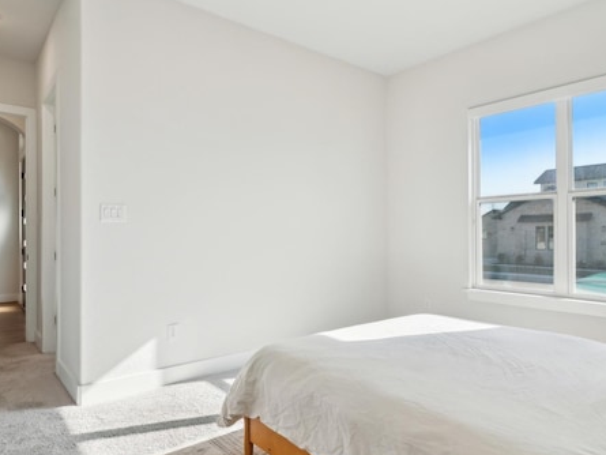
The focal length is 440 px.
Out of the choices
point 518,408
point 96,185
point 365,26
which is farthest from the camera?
point 365,26

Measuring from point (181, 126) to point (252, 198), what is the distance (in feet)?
2.61

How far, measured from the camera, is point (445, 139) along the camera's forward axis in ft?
13.6

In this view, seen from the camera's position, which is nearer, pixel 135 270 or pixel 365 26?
pixel 135 270

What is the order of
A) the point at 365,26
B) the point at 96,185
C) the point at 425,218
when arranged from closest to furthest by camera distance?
the point at 96,185 → the point at 365,26 → the point at 425,218

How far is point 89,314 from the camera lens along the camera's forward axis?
2.79 metres

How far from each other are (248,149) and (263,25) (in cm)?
101

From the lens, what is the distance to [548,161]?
11.7ft

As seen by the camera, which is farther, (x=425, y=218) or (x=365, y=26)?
(x=425, y=218)

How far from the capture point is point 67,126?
308 centimetres

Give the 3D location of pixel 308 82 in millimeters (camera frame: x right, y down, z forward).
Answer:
(47, -1325, 4045)

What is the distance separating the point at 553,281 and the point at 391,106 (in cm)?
230

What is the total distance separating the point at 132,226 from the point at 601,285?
3.39 meters

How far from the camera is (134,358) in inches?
116

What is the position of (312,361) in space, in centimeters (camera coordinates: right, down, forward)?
(4, 54, 175)

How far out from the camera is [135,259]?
2981 mm

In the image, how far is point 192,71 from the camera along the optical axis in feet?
10.8

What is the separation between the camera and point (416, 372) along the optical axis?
5.36 ft

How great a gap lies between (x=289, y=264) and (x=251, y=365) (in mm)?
1921

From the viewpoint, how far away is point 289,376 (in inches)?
68.1

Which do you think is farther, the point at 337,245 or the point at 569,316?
the point at 337,245

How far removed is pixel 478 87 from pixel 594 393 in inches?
121

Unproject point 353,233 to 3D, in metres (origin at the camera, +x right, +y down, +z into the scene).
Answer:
(0.50, 0.06, 4.38)
